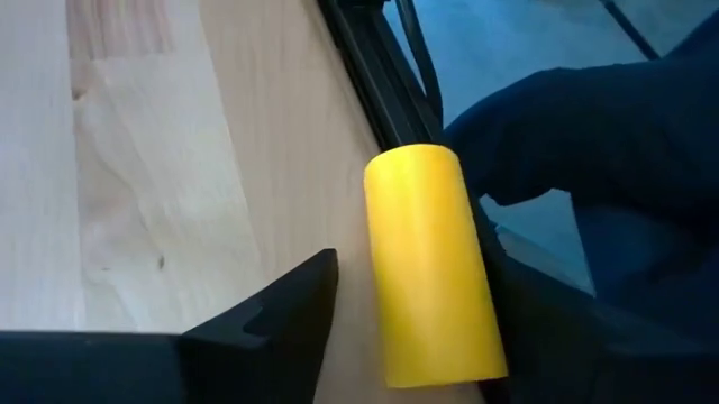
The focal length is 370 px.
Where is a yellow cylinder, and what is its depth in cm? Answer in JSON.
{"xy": [438, 321], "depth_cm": 8.5}
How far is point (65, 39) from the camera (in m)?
0.131
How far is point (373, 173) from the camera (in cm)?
10.9
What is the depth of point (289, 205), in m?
0.120
